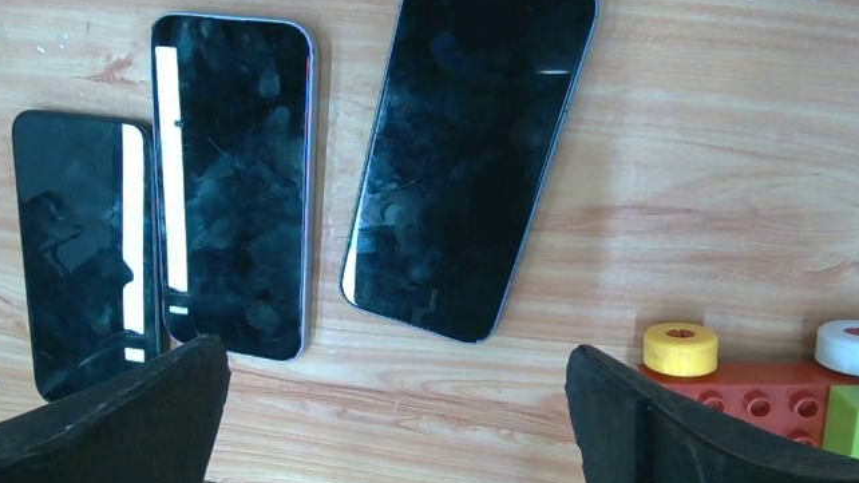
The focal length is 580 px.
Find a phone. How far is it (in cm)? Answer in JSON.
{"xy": [495, 26], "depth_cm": 21.0}
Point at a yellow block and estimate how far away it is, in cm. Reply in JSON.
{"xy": [680, 344], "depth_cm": 21.6}
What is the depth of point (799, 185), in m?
0.215
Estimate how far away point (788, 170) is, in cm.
21.4
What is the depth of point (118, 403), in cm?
9.9
